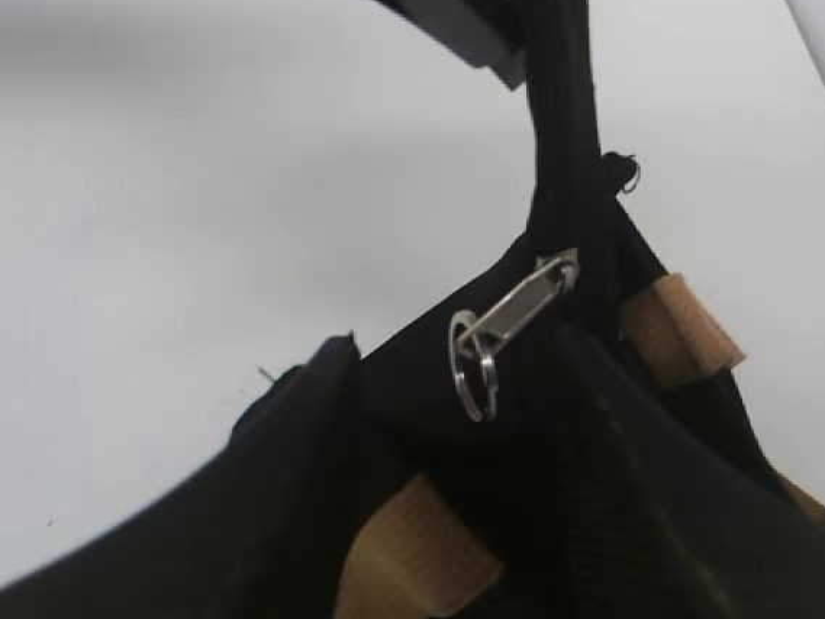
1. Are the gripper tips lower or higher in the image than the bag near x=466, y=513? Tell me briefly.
In the image, the gripper tips appear higher than the bag near x=466, y=513.
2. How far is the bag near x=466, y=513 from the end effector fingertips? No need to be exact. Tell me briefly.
Straight-line range from the fingertips to the bag: 4 cm.
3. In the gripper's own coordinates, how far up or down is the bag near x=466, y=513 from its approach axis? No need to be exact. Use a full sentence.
The up/down move of the end effector in its own frame that lines it up with the bag near x=466, y=513 is 4 cm down.
